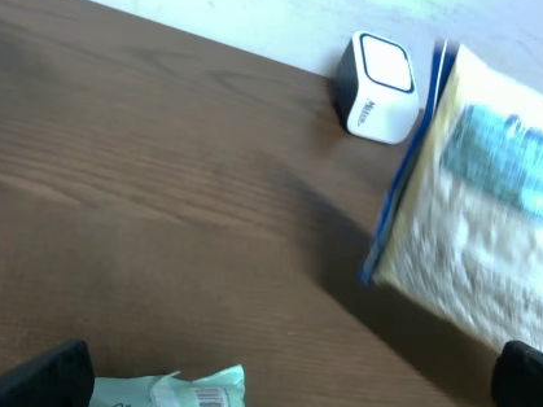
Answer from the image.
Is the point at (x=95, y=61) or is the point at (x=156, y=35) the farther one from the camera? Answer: the point at (x=156, y=35)
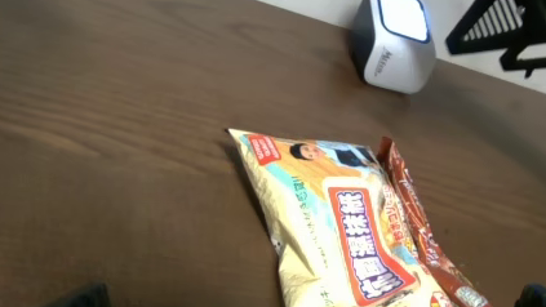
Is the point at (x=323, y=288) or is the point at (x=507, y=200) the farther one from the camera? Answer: the point at (x=507, y=200)
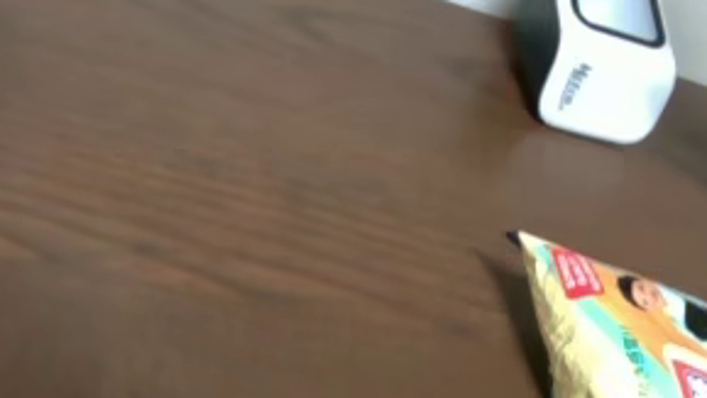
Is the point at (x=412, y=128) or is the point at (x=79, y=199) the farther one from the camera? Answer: the point at (x=412, y=128)
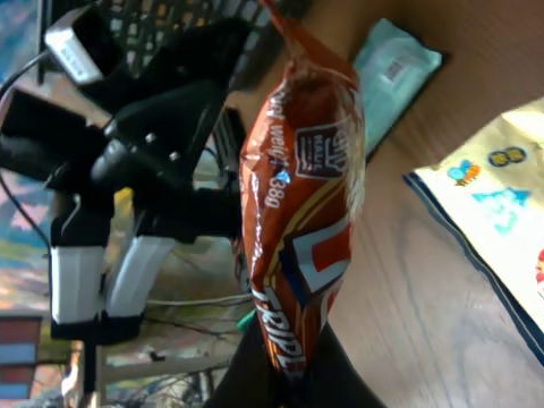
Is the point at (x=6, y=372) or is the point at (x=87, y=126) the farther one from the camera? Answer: the point at (x=6, y=372)
